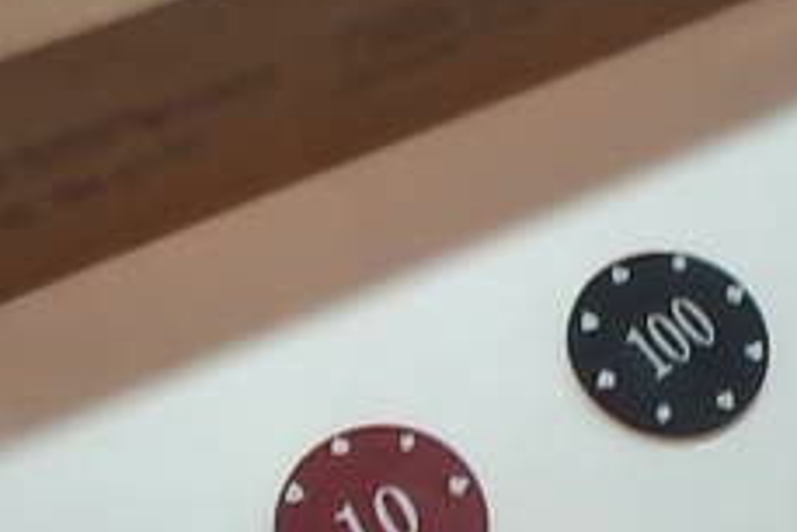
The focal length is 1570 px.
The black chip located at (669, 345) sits 11.9 in from the camera.
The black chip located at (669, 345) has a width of 1.5 in.
